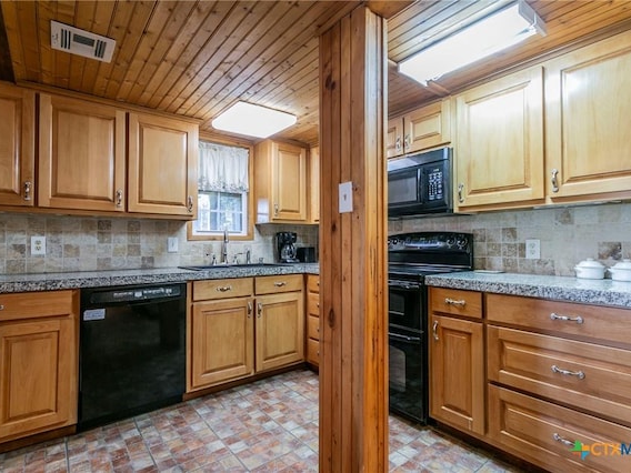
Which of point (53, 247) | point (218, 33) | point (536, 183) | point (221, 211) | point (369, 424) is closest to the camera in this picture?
point (369, 424)

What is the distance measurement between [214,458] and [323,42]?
2171 millimetres

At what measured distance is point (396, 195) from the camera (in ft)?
8.97

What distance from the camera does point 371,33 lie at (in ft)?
4.67

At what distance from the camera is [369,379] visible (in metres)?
1.37

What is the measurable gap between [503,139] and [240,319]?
2.23 m

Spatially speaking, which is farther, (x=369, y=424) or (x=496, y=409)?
(x=496, y=409)

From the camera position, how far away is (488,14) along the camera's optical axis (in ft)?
5.14

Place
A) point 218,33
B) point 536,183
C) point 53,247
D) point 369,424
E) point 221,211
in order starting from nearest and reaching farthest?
point 369,424 → point 218,33 → point 536,183 → point 53,247 → point 221,211

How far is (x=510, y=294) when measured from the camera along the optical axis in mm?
1794

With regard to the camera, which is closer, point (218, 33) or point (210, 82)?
point (218, 33)

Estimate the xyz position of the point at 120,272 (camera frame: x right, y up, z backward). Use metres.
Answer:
(-1.37, -0.25, -2.42)

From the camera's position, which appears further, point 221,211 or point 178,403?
point 221,211

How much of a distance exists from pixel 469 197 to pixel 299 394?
74.0 inches

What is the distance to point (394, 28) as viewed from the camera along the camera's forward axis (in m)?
1.67

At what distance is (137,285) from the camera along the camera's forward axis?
2241 mm

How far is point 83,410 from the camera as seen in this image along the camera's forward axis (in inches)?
81.2

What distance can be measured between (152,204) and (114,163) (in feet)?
1.24

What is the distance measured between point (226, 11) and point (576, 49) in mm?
1800

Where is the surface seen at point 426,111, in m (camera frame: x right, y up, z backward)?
(0.80, 0.91, -2.55)

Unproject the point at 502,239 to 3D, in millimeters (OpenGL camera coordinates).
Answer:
(1298, -20, -2441)

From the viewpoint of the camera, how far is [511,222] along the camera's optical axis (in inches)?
94.7

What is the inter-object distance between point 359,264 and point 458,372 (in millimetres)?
1120
